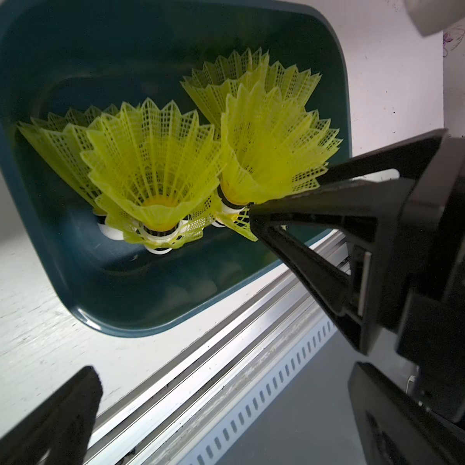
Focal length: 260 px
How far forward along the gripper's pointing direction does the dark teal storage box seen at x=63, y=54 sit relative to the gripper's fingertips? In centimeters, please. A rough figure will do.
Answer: 11 cm from the fingertips.
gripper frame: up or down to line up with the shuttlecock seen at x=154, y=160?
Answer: It's up in the gripper's frame.
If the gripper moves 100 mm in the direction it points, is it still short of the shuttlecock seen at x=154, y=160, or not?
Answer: no
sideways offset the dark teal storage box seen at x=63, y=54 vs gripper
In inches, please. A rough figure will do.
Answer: 4 in to the left, roughly.
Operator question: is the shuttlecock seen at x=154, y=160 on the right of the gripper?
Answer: no
